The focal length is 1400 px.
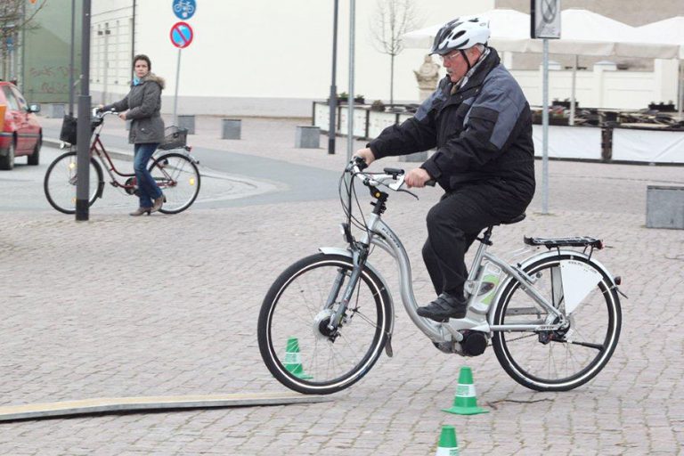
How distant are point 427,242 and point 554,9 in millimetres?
10094

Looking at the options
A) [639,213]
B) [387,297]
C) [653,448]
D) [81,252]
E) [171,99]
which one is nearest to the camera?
[653,448]

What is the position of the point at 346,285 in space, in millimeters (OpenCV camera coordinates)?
(23, 266, 6504)

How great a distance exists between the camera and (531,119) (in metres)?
6.46

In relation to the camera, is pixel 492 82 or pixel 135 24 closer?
pixel 492 82

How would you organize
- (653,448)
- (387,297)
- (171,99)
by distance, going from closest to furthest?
(653,448)
(387,297)
(171,99)

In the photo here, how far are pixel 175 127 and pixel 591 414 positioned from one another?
978cm

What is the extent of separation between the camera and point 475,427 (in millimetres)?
5926

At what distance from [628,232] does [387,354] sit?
25.4 ft

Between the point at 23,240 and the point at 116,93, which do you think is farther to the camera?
the point at 116,93

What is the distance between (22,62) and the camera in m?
59.0

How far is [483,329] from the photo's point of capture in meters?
6.57

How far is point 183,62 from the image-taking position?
5319 cm

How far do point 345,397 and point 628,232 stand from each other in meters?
8.00

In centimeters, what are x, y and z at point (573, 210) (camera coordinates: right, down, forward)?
(271, -20, 1647)

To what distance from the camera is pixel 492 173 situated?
6469 mm

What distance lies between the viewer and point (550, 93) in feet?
142

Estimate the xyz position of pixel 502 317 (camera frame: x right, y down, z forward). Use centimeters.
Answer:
(76, 42, 663)

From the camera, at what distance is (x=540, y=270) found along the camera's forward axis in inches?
264

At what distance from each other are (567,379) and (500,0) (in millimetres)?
51561

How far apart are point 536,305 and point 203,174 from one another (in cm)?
1573

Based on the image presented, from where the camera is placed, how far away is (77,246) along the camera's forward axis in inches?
489

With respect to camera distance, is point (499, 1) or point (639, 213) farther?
point (499, 1)
